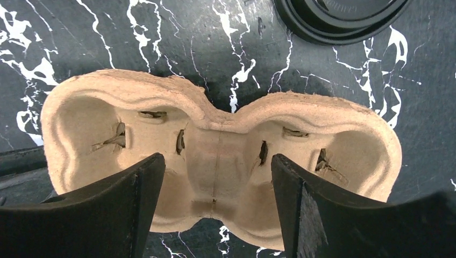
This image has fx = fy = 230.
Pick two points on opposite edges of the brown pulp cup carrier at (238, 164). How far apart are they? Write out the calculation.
Actual size ≈ 20.9 cm
Endpoints: (44, 139), (392, 184)
Size in pixels = √((392 - 44)² + (184 - 139)²) = 351 px
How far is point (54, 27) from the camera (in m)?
0.177
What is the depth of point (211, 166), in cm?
14.8
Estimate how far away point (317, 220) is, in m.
0.076
